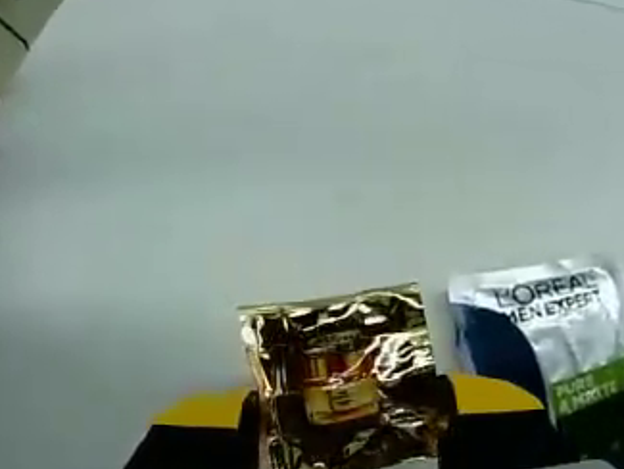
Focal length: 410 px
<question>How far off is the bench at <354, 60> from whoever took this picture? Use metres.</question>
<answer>0.273 m</answer>
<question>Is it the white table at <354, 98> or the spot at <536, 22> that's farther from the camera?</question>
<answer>the spot at <536, 22></answer>
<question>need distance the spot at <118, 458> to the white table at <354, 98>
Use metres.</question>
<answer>0.254 m</answer>
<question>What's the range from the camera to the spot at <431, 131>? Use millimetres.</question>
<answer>240 mm</answer>
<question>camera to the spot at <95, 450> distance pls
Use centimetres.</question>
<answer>16.4 cm</answer>
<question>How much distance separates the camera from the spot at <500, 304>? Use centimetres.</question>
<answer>18.4 cm</answer>
